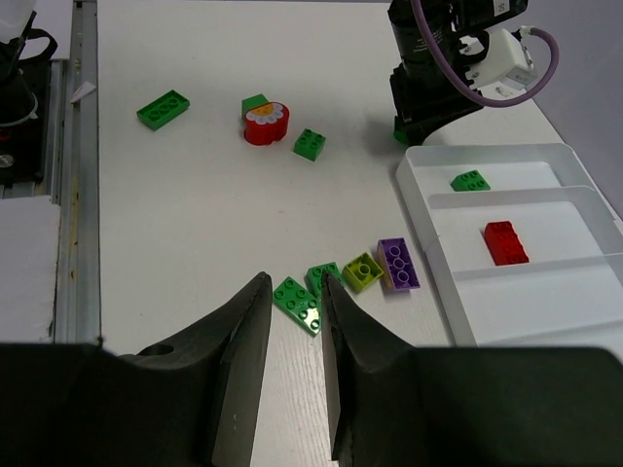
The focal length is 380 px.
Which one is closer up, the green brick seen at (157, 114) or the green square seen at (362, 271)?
The green square is the nearer one.

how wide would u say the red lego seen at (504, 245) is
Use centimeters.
About 3.7 cm across.

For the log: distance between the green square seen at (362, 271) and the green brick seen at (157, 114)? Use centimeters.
About 33.7 cm.

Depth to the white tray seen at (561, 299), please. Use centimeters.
It's about 46.6 cm away.

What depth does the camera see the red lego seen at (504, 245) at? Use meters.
Its depth is about 0.468 m.

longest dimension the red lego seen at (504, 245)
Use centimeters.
Probably 5.7 cm.

